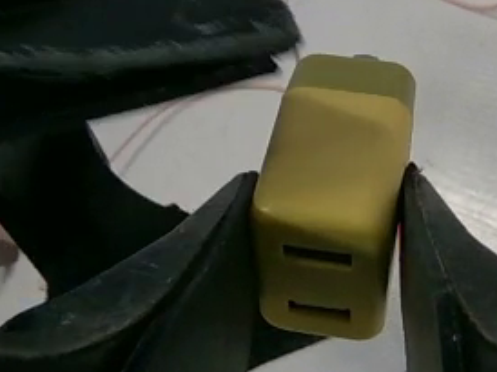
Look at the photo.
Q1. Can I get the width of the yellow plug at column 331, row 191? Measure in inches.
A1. 1.0in

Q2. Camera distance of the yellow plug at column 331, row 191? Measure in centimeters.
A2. 12.6cm

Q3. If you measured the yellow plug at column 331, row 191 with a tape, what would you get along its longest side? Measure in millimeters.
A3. 56mm

